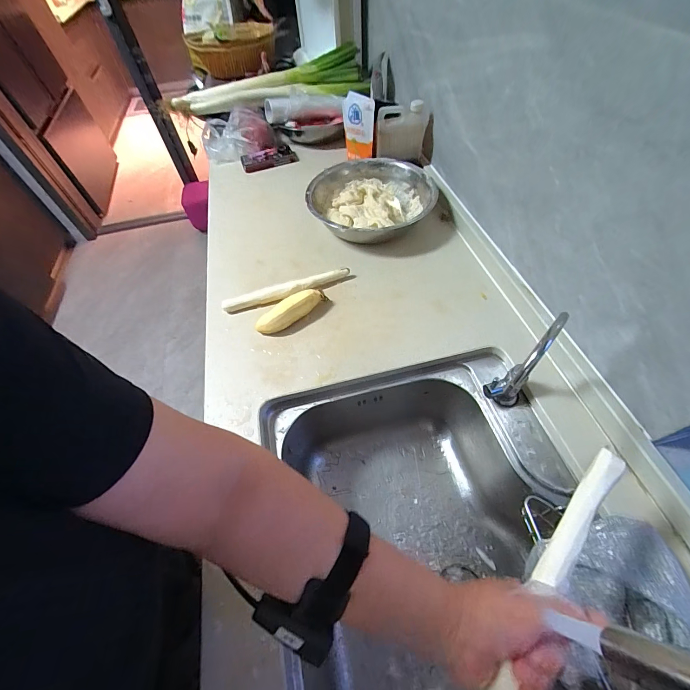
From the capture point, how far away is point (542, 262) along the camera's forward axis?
21.74 inches

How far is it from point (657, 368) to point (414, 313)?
0.355m

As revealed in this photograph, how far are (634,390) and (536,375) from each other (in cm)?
11.9

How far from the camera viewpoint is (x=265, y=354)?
597mm

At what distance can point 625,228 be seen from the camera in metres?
0.399

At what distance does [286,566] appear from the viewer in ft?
0.810

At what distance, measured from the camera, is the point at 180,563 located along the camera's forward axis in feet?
1.206

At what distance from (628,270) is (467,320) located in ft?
0.795

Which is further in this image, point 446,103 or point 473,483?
point 446,103

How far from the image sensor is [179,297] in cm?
177.4

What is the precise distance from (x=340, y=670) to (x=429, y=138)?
1.125 m

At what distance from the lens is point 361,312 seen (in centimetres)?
64.2

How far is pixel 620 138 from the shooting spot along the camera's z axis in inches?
14.75

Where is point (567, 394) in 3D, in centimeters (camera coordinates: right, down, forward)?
(35.0, 7.8, 50.6)

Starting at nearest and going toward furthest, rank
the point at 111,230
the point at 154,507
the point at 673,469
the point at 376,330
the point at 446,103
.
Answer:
the point at 154,507 < the point at 673,469 < the point at 376,330 < the point at 446,103 < the point at 111,230

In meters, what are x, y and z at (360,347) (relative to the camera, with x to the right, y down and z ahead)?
(0.029, 0.005, 0.593)

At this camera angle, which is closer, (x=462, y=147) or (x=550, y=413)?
(x=550, y=413)

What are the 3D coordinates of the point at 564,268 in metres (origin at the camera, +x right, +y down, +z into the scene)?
(0.349, -0.121, 0.510)

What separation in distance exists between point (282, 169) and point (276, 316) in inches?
23.88

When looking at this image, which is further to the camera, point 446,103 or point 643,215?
point 446,103

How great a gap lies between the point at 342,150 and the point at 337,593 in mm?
1095

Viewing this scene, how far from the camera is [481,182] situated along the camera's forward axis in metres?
0.661

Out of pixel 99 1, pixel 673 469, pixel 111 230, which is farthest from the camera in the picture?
pixel 111 230
